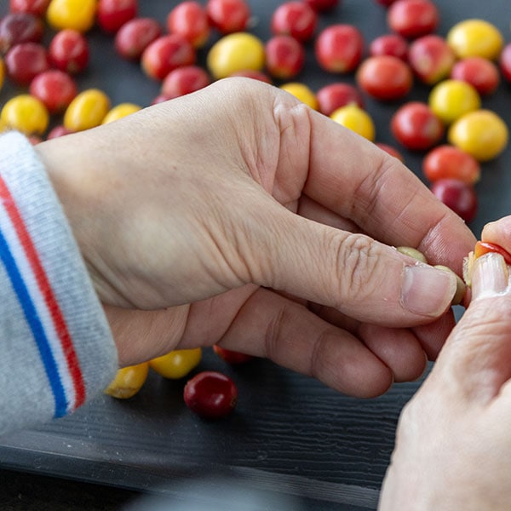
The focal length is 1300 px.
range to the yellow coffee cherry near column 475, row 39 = 396 mm
